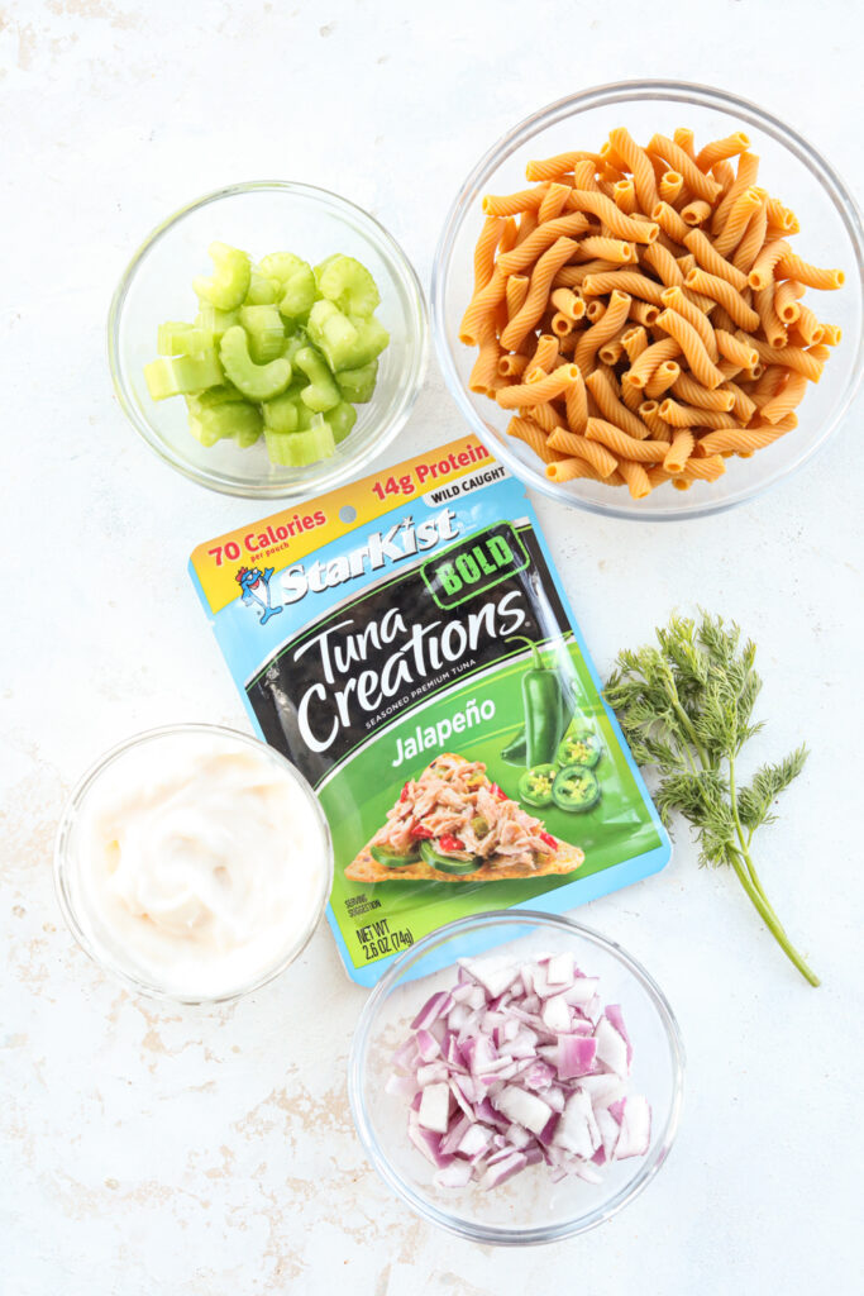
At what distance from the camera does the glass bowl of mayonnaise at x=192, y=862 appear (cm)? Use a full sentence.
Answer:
The glass bowl of mayonnaise at x=192, y=862 appears at a camera distance of 41.9 cm.
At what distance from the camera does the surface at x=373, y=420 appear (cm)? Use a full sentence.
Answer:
The surface at x=373, y=420 appears at a camera distance of 44.7 cm.
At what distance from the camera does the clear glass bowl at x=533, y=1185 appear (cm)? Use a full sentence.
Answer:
The clear glass bowl at x=533, y=1185 appears at a camera distance of 44.4 cm.
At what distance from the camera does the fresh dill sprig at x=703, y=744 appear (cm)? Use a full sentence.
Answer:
The fresh dill sprig at x=703, y=744 appears at a camera distance of 45.3 cm.
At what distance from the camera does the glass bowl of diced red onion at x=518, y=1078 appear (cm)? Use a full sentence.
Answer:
The glass bowl of diced red onion at x=518, y=1078 appears at a camera distance of 41.8 cm.
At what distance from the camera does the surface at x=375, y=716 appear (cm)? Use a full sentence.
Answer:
The surface at x=375, y=716 appears at a camera distance of 45.8 cm.
